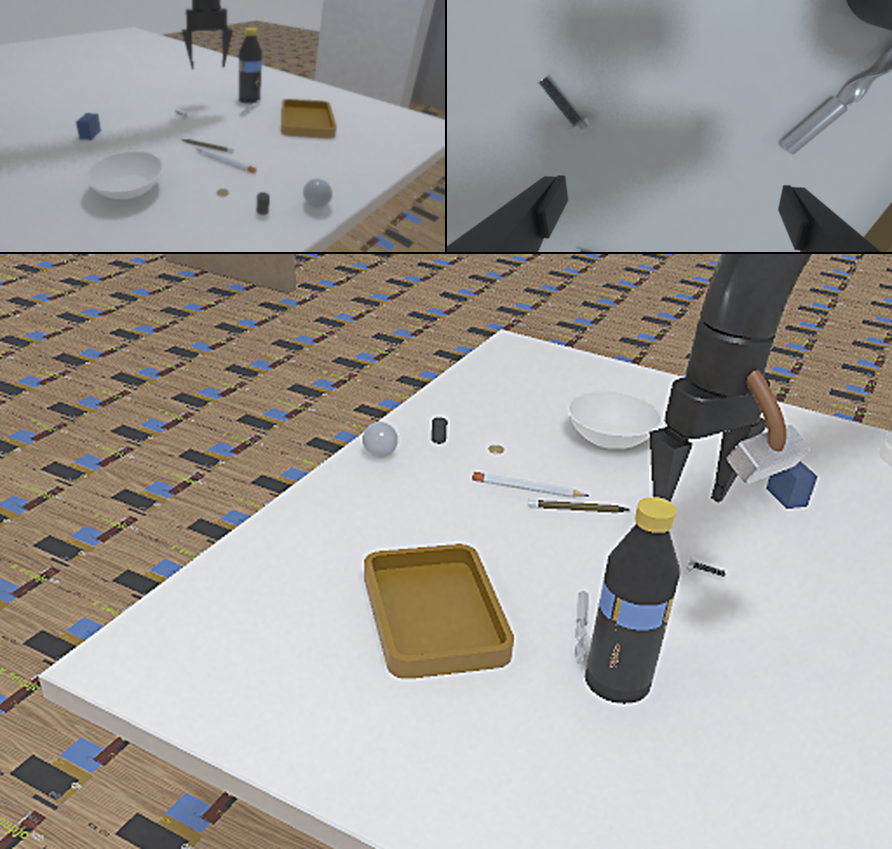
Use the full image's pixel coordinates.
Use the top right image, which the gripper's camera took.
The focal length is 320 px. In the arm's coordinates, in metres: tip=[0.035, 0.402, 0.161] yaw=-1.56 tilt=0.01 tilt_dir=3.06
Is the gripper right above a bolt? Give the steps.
Bolt: pixel (565, 108)
Where the gripper would land: (677, 81)
Gap right in the picture ≈ -0.067 m
Gap up in the picture ≈ -0.017 m
Picture right, in the arm's axes = (cos(yaw), sin(yaw)) = (cos(-1.56), sin(-1.56)) = (0.011, -1.000)
Picture up, in the arm's axes = (-sin(yaw), cos(yaw)) = (1.000, 0.011)
Move = gap right * picture right + gap up * picture up = -0.067 * (0.011, -1.000) + (-0.017) * (1.000, 0.011) = (-0.018, 0.067) m
Goal = tip + move = (0.035, 0.402) + (-0.018, 0.067) = (0.017, 0.469) m
Distance to move = sqrt((-0.018)^2 + 0.067^2) = 0.069 m
Lined up (within 0.02 m)? 0.069 >= 0.02, so no
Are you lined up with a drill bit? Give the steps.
Drill bit: pixel (836, 106)
Where the gripper would land: (677, 81)
Gap right in the picture ≈ 0.093 m
Gap up in the picture ≈ -0.008 m
Picture right, in the arm's axes = (cos(yaw), sin(yaw)) = (cos(-1.56), sin(-1.56)) = (0.011, -1.000)
Picture up, in the arm's axes = (-sin(yaw), cos(yaw)) = (1.000, 0.011)
Move = gap right * picture right + gap up * picture up = 0.093 * (0.011, -1.000) + (-0.008) * (1.000, 0.011) = (-0.007, -0.093) m
Goal = tip + move = (0.035, 0.402) + (-0.007, -0.093) = (0.028, 0.309) m
Distance to move = sqrt((-0.007)^2 + (-0.093)^2) = 0.093 m
Lined up (within 0.02 m)? 0.093 >= 0.02, so no
